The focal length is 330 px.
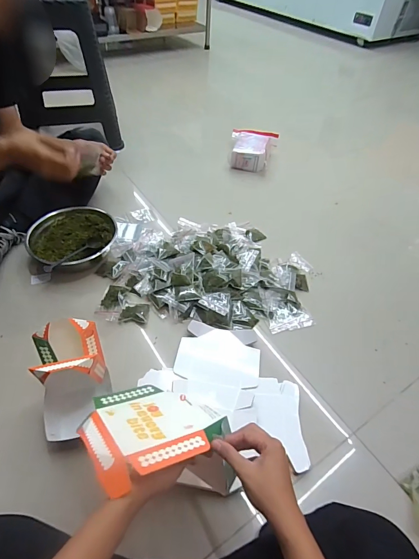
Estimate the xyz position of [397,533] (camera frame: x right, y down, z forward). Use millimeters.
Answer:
(223, 300, 392)

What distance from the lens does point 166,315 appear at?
2.611 feet

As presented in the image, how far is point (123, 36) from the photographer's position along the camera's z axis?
2152mm

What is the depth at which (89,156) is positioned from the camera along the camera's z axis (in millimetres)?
730

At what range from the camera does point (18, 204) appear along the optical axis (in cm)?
92.5

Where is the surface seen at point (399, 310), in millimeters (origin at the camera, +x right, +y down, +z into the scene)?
(468, 76, 816)

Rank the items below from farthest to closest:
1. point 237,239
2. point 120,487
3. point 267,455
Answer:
point 237,239
point 267,455
point 120,487

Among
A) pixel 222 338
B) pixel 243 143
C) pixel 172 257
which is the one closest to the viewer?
pixel 222 338

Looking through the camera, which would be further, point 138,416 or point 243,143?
point 243,143

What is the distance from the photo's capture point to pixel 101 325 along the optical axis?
30.13 inches

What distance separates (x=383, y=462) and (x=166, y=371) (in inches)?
17.40

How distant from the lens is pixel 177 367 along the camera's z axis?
699mm

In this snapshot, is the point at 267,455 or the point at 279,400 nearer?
the point at 267,455

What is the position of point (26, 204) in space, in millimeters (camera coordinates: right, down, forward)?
(-530, -216, 955)

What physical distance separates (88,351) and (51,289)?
0.323 m

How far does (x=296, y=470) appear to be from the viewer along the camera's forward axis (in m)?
0.578

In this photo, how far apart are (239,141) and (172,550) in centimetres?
124.3

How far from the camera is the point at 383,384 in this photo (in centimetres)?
70.9

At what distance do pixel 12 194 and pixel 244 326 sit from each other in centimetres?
71.3

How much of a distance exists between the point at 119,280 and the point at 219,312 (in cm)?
28.2

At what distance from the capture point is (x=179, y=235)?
0.943 metres

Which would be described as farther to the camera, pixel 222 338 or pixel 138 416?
pixel 222 338

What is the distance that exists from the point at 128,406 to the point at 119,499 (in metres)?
0.131
